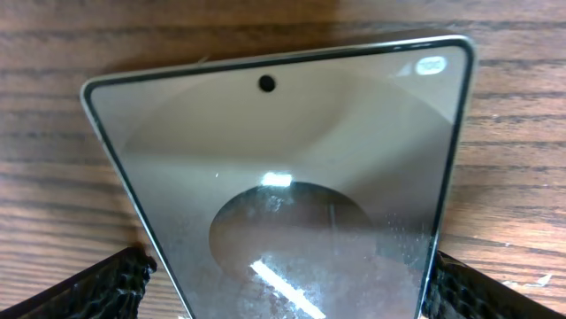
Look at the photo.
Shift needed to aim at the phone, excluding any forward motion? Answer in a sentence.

That's 0.000 metres to the right and 0.043 metres up.

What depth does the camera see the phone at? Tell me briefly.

Somewhere near 0.070 metres.

